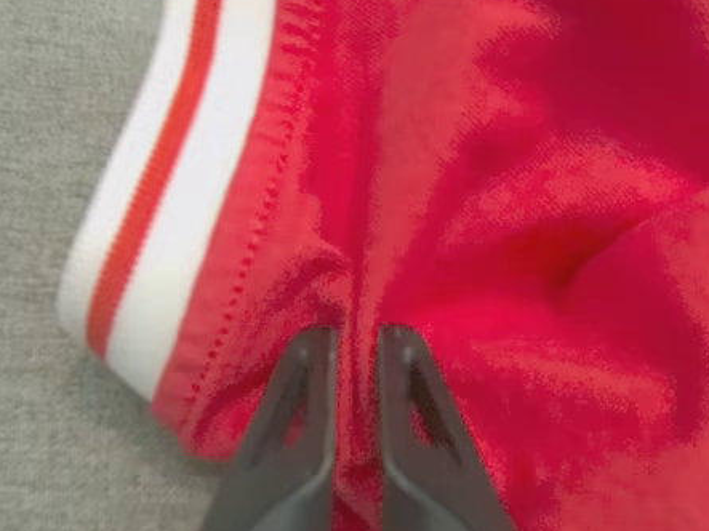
1. quick q: pixel x=575, y=229 under 50 millimetres from the cam?
(a) Yes
(b) No
(b) No
2. So how far away from us is the red garment located at x=586, y=237 in this picture?
(a) 208 millimetres
(b) 108 millimetres
(b) 108 millimetres
3. Work out how far pixel x=688, y=106 is from the camera's viewpoint.
(a) 32 millimetres
(b) 58 millimetres
(c) 107 millimetres
(d) 196 millimetres
(c) 107 millimetres
4. Estimate the distance that separates pixel x=328, y=277 and the red garment located at x=586, y=237.
(a) 35 millimetres
(b) 16 millimetres
(c) 24 millimetres
(d) 11 millimetres
(a) 35 millimetres
5. Quick one: depth of pixel x=266, y=96?
(a) 105 millimetres
(b) 54 millimetres
(a) 105 millimetres
